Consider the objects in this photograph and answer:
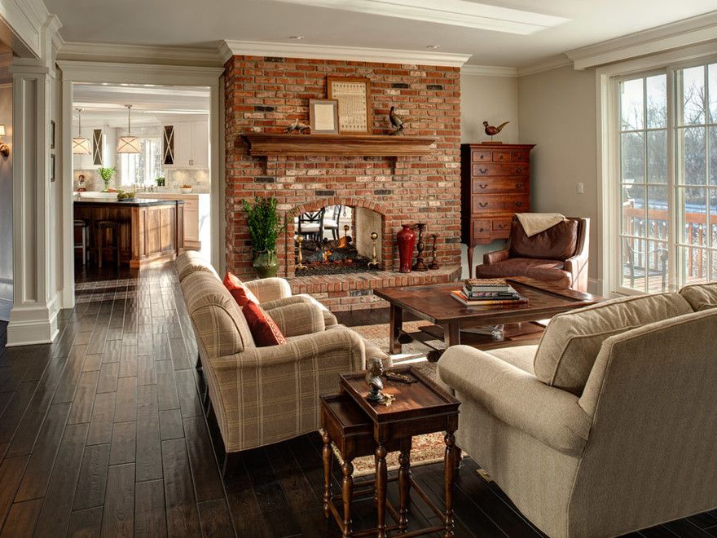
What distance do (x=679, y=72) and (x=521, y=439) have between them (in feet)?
16.3

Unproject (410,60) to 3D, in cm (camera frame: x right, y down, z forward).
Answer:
(54, -218, 657)

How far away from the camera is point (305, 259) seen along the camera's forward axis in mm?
6864

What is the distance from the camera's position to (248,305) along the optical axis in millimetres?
3005

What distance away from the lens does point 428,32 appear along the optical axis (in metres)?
5.69

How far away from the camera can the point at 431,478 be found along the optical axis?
2655 mm

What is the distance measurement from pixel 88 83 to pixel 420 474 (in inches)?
205

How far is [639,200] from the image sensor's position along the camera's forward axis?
6362mm

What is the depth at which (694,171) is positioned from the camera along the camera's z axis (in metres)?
5.71

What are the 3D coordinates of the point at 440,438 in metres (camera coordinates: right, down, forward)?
(0.39, 0.82, 3.02)

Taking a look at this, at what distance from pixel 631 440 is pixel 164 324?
14.6ft

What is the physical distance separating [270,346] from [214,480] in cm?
62

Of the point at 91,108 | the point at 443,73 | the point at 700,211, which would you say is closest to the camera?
the point at 700,211

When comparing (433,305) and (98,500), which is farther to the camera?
(433,305)

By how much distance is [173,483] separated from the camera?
2611mm

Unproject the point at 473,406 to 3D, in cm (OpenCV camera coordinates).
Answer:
(45, 53, 244)

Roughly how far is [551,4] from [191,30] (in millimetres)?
3010

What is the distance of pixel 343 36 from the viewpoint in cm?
579

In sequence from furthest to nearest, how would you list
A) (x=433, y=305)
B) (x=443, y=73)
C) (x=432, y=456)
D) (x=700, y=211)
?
1. (x=443, y=73)
2. (x=700, y=211)
3. (x=433, y=305)
4. (x=432, y=456)

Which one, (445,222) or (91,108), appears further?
(91,108)

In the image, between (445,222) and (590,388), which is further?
(445,222)

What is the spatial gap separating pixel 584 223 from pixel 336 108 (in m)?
2.71

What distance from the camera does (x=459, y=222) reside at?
23.1ft
